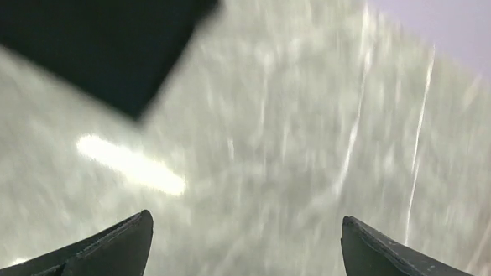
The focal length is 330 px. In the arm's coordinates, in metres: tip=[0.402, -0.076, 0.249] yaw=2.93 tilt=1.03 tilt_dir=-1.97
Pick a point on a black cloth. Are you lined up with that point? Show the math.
Black cloth: at (112, 36)
Where the gripper would land if lowered straight down: (192, 222)
Offset right in the picture: about -0.095 m
Offset up in the picture: about 0.199 m
Picture right, in the arm's axes = (cos(yaw), sin(yaw)) = (cos(2.93), sin(2.93)) = (-0.978, 0.210)
Picture up, in the arm's axes = (-sin(yaw), cos(yaw)) = (-0.210, -0.978)
Move = offset right * picture right + offset up * picture up = -0.095 * (-0.978, 0.210) + 0.199 * (-0.210, -0.978) = (0.051, -0.215) m
Target = tip + move = (0.402, -0.076) + (0.051, -0.215) = (0.453, -0.291) m
Length of the move = sqrt(0.051^2 + (-0.215)^2) = 0.221 m
Lined up (within 0.02 m)? 0.221 >= 0.02, so no
